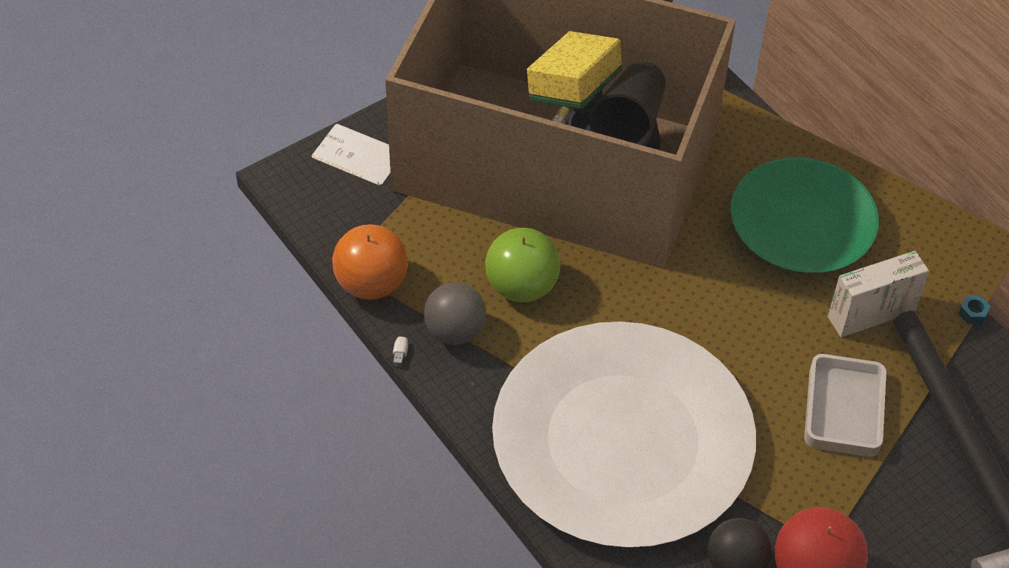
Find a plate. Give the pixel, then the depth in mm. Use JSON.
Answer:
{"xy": [624, 434], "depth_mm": 1690}

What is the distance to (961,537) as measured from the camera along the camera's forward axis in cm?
163.7

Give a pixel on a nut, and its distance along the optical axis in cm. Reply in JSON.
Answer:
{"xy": [976, 304], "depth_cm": 178.5}

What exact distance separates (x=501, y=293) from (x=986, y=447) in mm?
487

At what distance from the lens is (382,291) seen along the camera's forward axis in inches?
68.89

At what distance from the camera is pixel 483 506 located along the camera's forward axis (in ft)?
8.232

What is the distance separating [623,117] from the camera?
1824mm

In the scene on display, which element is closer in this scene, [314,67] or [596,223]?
[596,223]

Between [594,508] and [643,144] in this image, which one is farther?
[643,144]

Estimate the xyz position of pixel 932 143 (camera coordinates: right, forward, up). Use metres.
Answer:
(0.525, 2.176, 0.173)

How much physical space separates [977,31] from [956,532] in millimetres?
642

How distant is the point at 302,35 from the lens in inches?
120.07

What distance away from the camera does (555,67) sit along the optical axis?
1753 mm

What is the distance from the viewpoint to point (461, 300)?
1.710 meters

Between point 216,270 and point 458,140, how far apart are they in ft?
3.504

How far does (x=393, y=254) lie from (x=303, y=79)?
4.285 ft

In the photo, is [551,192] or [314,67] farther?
[314,67]

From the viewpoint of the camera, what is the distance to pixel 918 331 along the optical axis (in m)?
1.740

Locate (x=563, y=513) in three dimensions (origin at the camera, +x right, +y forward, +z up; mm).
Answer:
(54, 1625, -210)
